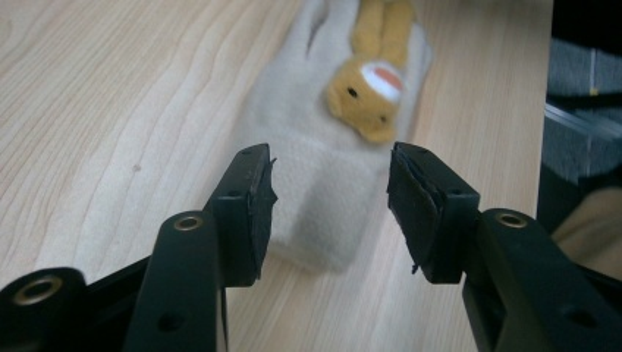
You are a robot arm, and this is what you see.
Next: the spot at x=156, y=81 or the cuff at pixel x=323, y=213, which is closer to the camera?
Pretty sure it's the cuff at pixel x=323, y=213.

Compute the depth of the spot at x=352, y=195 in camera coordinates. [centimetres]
It's about 15.3 cm away.

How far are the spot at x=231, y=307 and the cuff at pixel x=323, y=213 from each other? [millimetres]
66 mm or so.

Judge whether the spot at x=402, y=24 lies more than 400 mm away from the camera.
no

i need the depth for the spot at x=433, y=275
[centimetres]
Around 8.1 cm.

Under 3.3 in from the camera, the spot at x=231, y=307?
no

